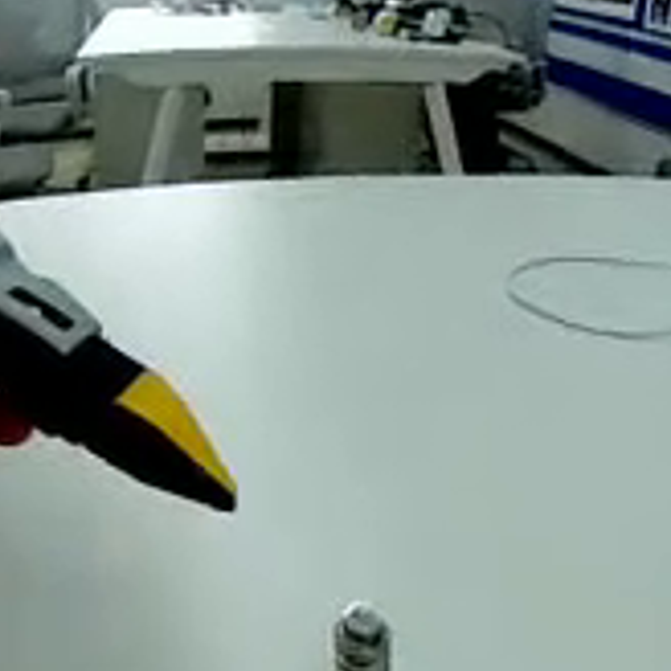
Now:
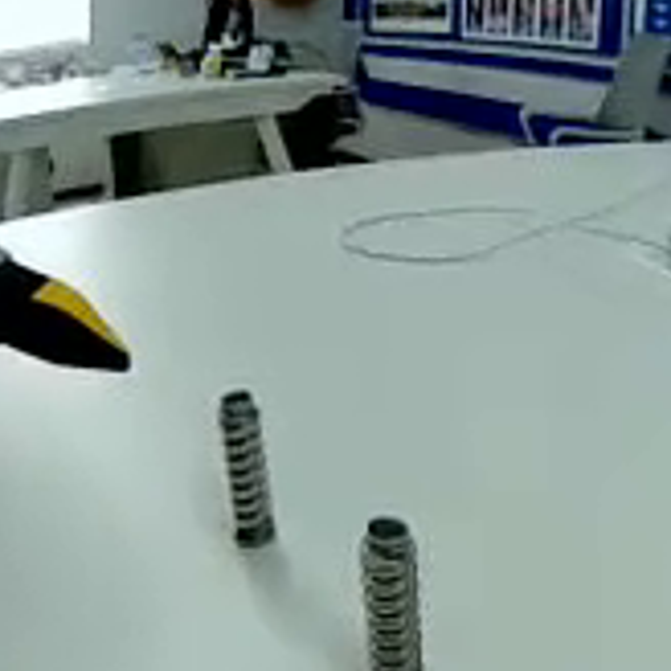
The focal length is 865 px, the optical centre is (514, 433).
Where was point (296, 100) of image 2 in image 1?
[468, 72]
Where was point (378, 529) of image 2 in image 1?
out of view
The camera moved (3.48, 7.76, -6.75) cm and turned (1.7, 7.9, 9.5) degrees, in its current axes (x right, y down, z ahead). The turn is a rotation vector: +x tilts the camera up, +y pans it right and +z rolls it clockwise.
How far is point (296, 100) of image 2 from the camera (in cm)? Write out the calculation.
Match in image 1: (468, 72)
Lens distortion: too large to triangulate
Estimated depth ≈ 222.7 cm
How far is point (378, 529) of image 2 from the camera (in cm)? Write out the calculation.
Match in image 1: out of view, so can't triangulate
Estimated depth ≈ 22.5 cm
